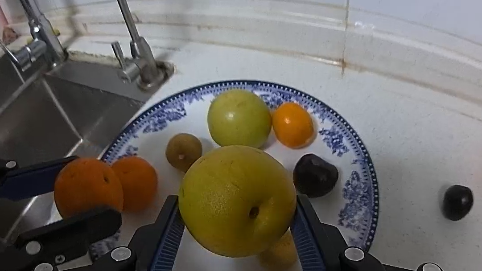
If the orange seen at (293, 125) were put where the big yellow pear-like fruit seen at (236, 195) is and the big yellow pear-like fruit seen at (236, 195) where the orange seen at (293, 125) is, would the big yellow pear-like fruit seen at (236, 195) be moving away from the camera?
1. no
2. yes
2
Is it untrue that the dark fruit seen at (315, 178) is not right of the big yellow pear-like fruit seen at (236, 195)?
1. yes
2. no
1
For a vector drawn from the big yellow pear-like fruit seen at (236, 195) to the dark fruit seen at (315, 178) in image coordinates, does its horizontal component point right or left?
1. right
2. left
1
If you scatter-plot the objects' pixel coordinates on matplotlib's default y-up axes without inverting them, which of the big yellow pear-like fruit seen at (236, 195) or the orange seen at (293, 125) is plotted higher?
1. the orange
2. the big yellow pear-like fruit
2
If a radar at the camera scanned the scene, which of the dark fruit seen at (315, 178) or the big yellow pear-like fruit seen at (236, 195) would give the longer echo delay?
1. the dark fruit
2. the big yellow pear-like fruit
1
